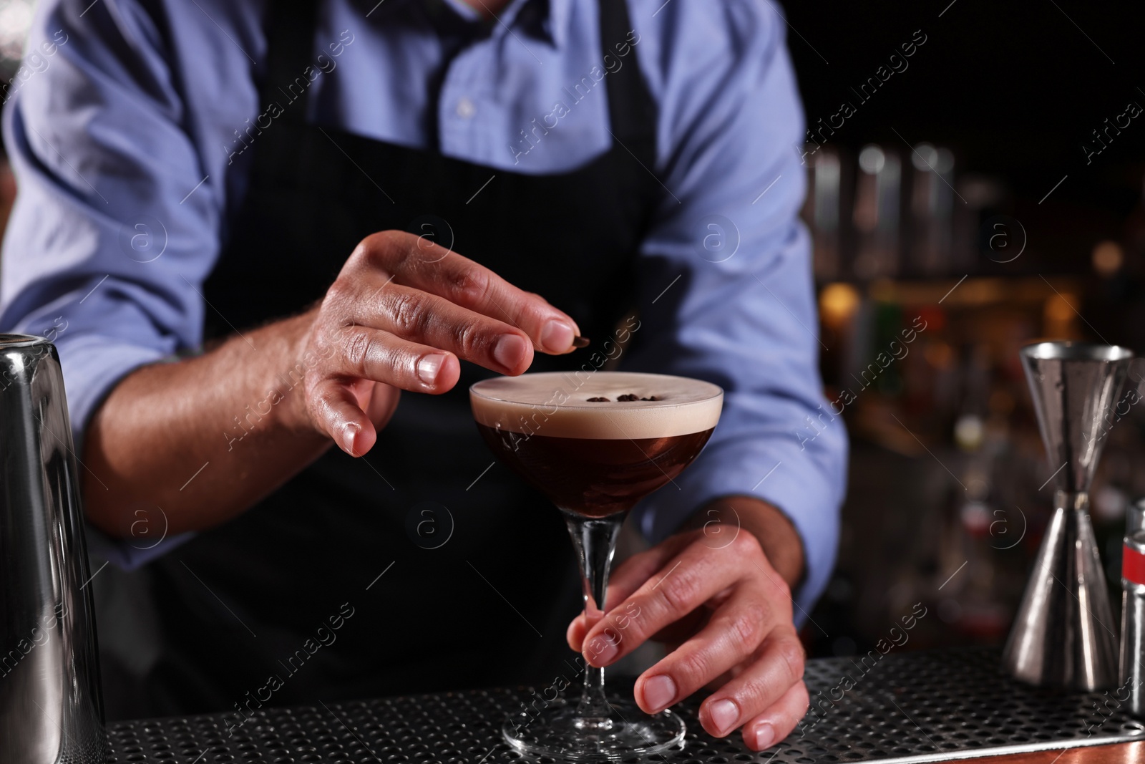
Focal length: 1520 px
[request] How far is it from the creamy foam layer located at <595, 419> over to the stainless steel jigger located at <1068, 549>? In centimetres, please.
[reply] 21 centimetres.
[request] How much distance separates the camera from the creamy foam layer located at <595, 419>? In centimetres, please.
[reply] 53 centimetres.
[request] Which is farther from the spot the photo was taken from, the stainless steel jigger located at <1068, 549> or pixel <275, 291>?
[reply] Pixel <275, 291>.
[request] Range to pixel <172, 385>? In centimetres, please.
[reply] 68 centimetres.
